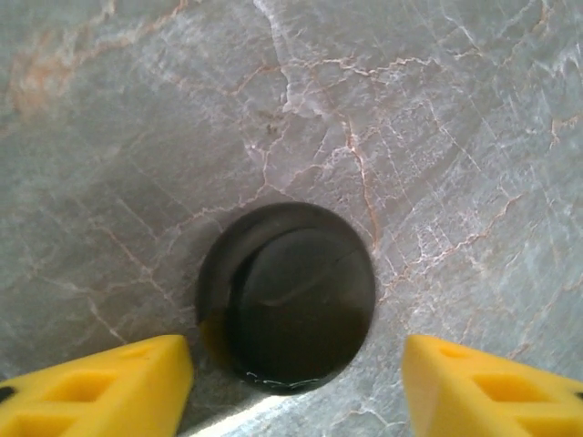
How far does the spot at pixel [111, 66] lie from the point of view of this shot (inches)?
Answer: About 3.4 inches.
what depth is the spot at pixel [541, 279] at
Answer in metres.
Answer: Depth: 0.156 metres.
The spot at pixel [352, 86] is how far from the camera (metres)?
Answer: About 0.116 metres.
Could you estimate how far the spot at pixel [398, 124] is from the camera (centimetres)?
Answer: Its depth is about 12.4 centimetres.
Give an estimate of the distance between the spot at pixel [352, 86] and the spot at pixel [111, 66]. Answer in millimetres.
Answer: I get 71 millimetres.
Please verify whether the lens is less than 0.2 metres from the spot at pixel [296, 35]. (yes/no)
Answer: Yes.
